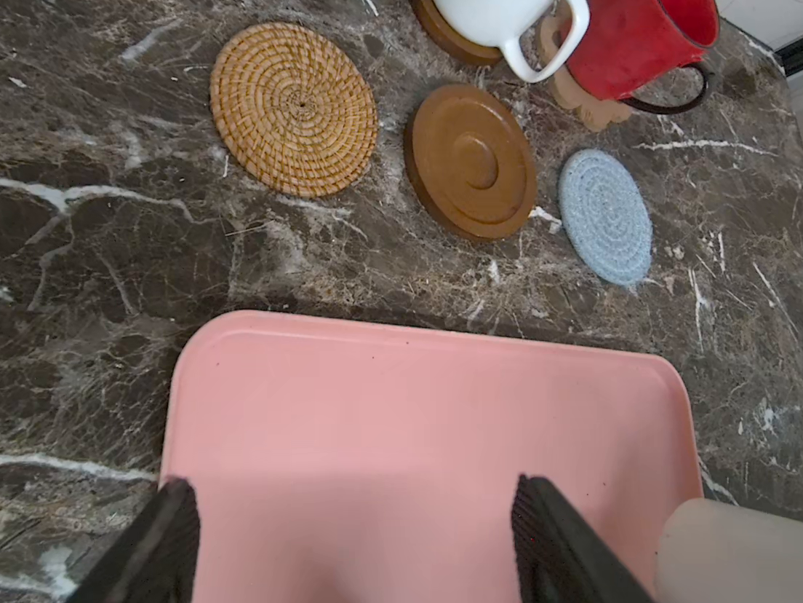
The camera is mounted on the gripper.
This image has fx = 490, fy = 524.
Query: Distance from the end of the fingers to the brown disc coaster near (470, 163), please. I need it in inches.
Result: 11.2
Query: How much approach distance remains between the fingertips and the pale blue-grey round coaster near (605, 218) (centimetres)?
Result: 29.9
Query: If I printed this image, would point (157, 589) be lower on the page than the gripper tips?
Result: Yep
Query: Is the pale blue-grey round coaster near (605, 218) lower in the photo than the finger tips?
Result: Nope
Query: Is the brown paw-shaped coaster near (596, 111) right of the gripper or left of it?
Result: right
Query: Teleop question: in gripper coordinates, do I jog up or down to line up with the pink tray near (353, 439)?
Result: down
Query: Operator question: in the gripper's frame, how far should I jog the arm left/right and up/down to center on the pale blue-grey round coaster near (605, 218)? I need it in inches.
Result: right by 8.3 / down by 3.2
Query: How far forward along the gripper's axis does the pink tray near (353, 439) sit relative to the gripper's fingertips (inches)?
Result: 5.0
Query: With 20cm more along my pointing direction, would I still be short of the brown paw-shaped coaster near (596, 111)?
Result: Yep
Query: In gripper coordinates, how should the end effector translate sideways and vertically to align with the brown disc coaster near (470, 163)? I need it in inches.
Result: right by 3.4 / down by 1.1
